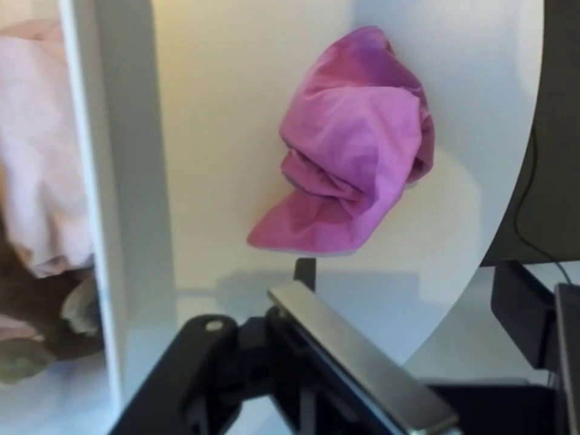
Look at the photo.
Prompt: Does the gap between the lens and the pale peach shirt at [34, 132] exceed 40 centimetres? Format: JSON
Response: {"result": false}

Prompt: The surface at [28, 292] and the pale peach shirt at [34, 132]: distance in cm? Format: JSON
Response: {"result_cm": 11.5}

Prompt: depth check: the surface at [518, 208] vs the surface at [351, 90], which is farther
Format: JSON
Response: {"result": "surface at [518, 208]"}

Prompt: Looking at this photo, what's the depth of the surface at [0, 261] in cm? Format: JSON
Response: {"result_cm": 31.3}

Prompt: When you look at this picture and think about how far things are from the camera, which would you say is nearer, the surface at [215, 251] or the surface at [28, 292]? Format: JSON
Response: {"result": "surface at [28, 292]"}

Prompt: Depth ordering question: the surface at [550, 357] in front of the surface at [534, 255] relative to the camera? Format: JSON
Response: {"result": true}

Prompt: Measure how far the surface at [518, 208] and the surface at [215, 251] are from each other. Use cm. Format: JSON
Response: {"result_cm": 189.9}

